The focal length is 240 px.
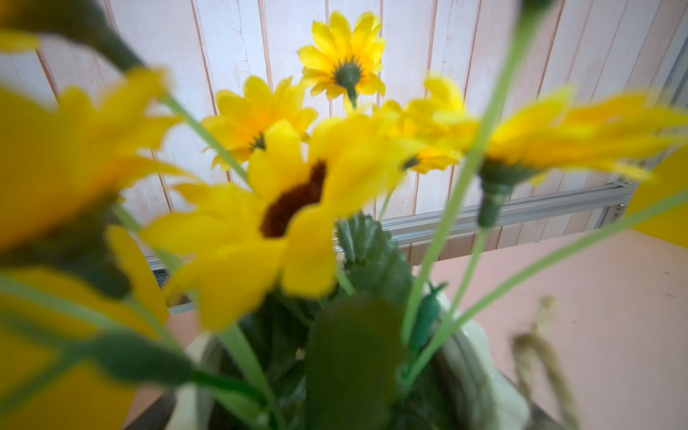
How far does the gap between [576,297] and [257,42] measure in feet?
1.203

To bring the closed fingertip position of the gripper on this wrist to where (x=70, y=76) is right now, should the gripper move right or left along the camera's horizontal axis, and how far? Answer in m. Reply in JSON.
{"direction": "left", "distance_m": 0.264}

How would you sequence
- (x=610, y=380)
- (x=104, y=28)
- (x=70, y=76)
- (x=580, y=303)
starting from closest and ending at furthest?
(x=104, y=28)
(x=610, y=380)
(x=580, y=303)
(x=70, y=76)

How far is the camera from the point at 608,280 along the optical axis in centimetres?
20.7

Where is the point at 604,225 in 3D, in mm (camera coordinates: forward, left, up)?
(537, -595, -12)

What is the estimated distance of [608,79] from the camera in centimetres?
40.0

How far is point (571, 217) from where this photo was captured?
0.518 metres

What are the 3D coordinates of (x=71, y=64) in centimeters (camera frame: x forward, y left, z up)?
(23.4, 26.0, 14.2)

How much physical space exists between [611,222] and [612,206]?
1.35 inches

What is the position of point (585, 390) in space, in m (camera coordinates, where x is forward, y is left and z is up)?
(0.133, -0.138, -0.089)

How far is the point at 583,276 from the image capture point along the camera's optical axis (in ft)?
0.699

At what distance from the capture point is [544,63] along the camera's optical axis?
362mm

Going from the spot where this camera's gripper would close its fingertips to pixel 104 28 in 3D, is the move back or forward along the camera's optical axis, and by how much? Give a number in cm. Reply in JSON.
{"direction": "back", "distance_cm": 4.6}

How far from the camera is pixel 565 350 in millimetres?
154

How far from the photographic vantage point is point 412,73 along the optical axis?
31.2 cm

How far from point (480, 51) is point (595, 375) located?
14.16 inches

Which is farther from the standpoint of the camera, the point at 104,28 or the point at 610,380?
the point at 610,380

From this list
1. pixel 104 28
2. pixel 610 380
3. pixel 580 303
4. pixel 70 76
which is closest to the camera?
pixel 104 28

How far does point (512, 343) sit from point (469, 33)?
34.8 cm

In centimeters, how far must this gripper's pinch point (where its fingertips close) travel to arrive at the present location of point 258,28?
29.6

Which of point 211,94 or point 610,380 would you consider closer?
point 610,380

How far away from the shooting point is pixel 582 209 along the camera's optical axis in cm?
47.6

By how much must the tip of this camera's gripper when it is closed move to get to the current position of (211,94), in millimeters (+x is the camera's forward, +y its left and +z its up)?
(169, 139, 179)

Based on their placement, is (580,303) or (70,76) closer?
(580,303)

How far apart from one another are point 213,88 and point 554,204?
1.890 feet

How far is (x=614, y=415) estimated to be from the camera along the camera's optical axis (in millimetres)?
122

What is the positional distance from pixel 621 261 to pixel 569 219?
1.217ft
